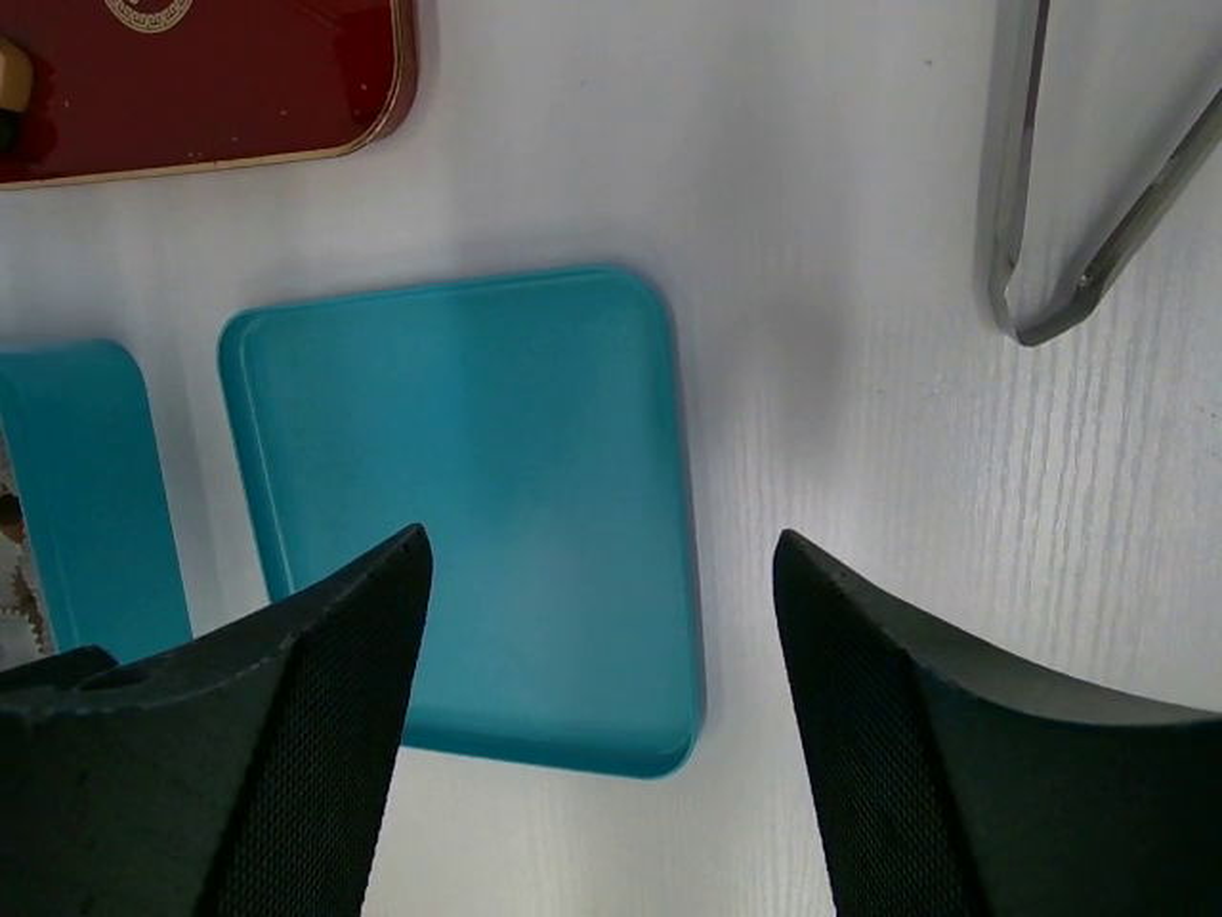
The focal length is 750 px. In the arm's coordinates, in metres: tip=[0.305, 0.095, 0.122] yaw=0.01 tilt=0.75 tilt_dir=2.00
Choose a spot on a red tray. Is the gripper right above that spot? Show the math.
Red tray: pixel (149, 86)
Going straight down, the gripper lands at: (718, 452)
Gap right in the image ≈ -0.227 m
Gap up in the image ≈ 0.130 m
Image right, in the arm's axes = (cos(yaw), sin(yaw)) = (cos(0.01), sin(0.01)) = (1.000, 0.010)
Image up, in the arm's axes = (-sin(yaw), cos(yaw)) = (-0.010, 1.000)
Move = gap right × image right + gap up × image up = -0.227 × (1.000, 0.010) + 0.130 × (-0.010, 1.000) = (-0.228, 0.128) m
Target = tip + move = (0.305, 0.095) + (-0.228, 0.128) = (0.077, 0.223) m
Distance to move = √((-0.228)² + 0.128²) = 0.261 m
Lined up (within 0.02 m)? 0.261 ≥ 0.02, so no
